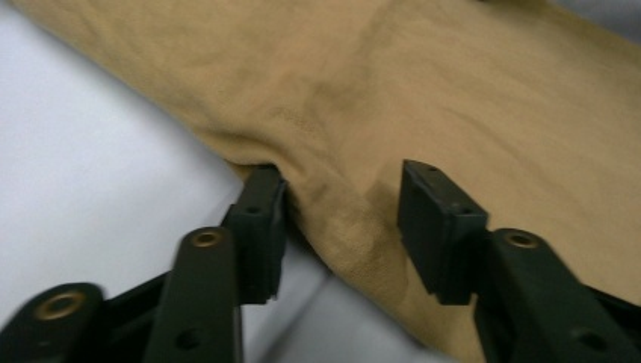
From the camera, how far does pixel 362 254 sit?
100mm

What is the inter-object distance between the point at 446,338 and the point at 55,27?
173mm

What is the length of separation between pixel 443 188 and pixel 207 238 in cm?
6.1

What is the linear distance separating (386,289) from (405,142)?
0.234 ft

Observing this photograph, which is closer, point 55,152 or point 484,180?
point 55,152

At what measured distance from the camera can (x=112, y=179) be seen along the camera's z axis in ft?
0.377

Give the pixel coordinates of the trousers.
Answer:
(393,83)

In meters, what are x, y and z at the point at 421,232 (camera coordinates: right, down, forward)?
(0.027, 0.014, 0.087)

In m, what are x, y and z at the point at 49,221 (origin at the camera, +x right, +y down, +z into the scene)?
(-0.087, 0.013, 0.104)

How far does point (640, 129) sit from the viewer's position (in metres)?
0.182

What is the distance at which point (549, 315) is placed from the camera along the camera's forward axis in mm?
54

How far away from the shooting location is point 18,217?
103mm

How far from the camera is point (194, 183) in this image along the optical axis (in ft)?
0.384

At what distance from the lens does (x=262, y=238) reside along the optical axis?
0.075 metres

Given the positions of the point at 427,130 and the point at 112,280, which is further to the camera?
the point at 427,130

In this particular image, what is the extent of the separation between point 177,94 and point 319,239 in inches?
2.90

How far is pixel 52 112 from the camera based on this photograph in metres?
0.123

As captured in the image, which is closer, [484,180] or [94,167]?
[94,167]
